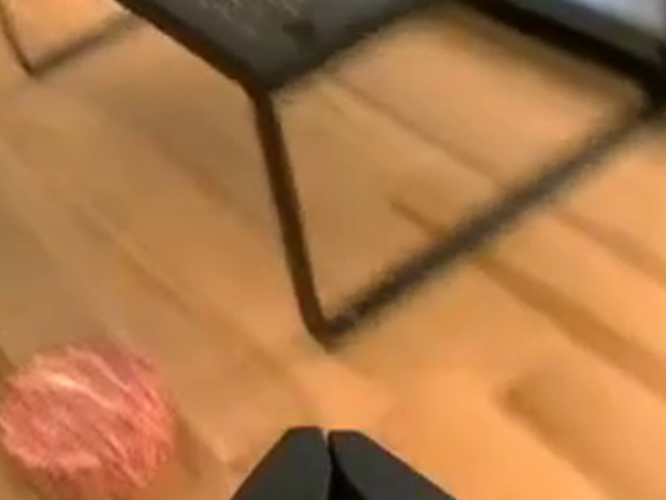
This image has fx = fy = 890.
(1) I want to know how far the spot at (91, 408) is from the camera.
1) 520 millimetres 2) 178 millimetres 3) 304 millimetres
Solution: 3
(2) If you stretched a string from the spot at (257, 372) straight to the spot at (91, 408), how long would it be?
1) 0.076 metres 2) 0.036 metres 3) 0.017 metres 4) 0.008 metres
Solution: 1
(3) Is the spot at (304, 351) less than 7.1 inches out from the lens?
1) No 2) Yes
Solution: 1
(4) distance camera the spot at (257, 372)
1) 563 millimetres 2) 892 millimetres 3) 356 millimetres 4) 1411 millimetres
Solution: 3
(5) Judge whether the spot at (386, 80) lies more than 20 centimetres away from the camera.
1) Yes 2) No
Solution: 1
